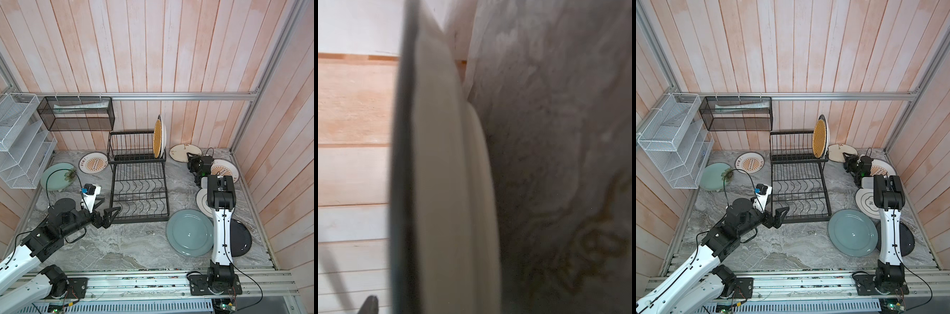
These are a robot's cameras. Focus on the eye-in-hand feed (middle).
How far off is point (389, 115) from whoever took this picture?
Around 16.8 centimeters.

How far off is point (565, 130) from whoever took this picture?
Around 7.6 centimeters.

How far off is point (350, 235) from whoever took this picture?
Around 24.6 centimeters.

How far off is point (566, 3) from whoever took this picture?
Around 7.4 centimeters.

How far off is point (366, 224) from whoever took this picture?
Around 24.2 centimeters.

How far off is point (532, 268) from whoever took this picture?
Around 9.3 centimeters.

